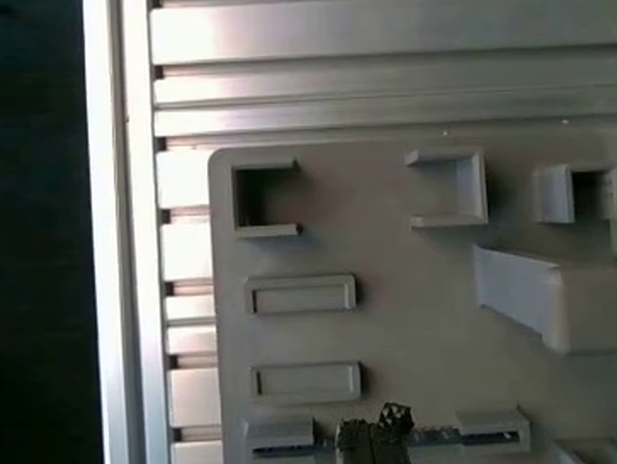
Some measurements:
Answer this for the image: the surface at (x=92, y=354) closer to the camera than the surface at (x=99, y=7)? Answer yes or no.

no

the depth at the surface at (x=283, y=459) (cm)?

36.6

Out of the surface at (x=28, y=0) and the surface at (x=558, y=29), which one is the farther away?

surface at (x=28, y=0)

